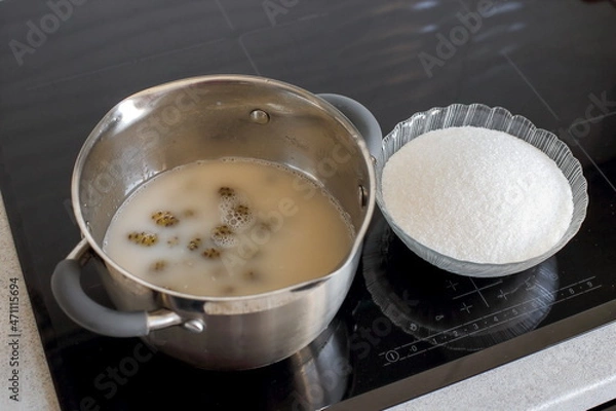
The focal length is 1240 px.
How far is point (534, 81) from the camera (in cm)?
110.9
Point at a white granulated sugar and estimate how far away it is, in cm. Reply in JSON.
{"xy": [478, 194], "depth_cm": 94.2}
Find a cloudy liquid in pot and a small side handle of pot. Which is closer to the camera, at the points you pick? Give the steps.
Cloudy liquid in pot: at (228, 228), depth ≈ 93.9 cm
Small side handle of pot: at (97, 310), depth ≈ 80.7 cm
Depths: 80.7 < 93.9
Closer to the camera: small side handle of pot
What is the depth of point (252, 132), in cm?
97.8
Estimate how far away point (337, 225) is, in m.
0.947
